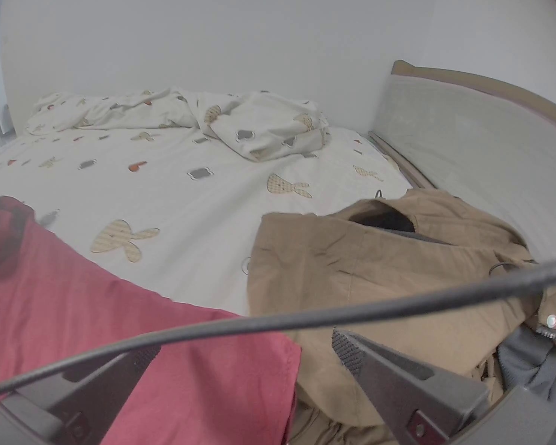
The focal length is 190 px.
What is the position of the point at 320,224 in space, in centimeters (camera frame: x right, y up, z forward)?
(3.6, -0.1, 16.5)

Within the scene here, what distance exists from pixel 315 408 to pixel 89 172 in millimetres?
503

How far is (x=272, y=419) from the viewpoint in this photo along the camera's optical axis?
7.5 cm

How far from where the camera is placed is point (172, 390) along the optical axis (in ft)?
0.279

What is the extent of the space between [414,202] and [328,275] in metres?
0.126

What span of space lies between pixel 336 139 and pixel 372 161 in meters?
0.163

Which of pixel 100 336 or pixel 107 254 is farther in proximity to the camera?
pixel 107 254

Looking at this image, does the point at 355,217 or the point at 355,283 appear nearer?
the point at 355,283

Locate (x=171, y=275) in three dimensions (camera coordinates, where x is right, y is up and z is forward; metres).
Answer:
(-0.104, -0.051, 0.167)

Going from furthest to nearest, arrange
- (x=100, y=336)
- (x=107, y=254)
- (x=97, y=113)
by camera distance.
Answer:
1. (x=97, y=113)
2. (x=107, y=254)
3. (x=100, y=336)

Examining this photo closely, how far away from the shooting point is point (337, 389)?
9.4 cm

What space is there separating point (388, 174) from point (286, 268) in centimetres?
52.0

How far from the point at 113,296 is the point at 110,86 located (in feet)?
4.121

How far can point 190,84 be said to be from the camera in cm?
76.0

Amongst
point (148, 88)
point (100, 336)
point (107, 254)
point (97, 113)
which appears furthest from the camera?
point (148, 88)

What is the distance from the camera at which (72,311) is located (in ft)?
0.320

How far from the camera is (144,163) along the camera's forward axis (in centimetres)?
33.1

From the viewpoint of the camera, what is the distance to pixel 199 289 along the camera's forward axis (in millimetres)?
164

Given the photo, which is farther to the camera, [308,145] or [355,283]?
[308,145]

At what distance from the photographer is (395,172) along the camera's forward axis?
57.6 centimetres

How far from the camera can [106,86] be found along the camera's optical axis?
69.3cm

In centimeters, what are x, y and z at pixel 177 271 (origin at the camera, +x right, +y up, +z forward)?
(-9.9, -4.8, 17.3)

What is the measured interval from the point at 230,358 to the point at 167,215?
200 millimetres
